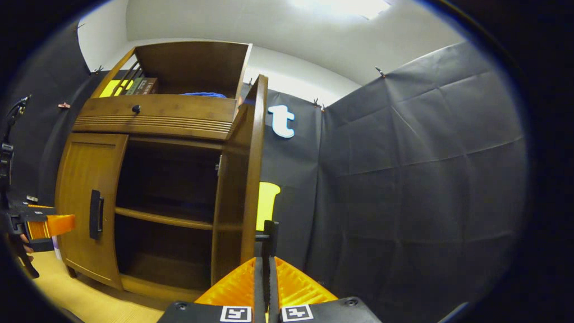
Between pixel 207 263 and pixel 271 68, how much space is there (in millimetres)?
2197

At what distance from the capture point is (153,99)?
388mm

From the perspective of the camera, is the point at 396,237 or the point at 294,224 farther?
the point at 294,224

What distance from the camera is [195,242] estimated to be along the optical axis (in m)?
0.629

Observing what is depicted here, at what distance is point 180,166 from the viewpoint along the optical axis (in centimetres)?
69.5

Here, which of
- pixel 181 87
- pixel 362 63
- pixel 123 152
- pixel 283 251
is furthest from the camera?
pixel 362 63

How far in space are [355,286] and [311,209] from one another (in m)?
0.621

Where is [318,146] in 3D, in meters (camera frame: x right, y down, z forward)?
(0.228, -0.124, 1.279)

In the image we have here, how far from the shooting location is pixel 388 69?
2049mm

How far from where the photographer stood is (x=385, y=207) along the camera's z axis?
0.692m

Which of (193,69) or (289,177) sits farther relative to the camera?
(289,177)

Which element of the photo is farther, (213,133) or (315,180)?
(315,180)

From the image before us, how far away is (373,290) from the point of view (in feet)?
1.751

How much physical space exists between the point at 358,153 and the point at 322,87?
5.070 feet

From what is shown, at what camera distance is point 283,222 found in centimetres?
103.3

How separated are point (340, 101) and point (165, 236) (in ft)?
4.565

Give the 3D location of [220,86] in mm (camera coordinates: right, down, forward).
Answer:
(-343, -476, 860)

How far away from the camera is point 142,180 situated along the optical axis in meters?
0.608

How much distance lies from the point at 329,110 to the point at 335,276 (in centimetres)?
122.8

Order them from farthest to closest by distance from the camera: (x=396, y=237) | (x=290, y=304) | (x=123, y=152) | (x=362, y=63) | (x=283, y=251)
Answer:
(x=362, y=63), (x=283, y=251), (x=396, y=237), (x=123, y=152), (x=290, y=304)

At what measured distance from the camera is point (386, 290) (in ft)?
1.591

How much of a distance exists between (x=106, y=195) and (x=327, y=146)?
3.941ft

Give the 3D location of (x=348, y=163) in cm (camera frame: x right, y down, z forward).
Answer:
(35.5, 1.0, 99.0)
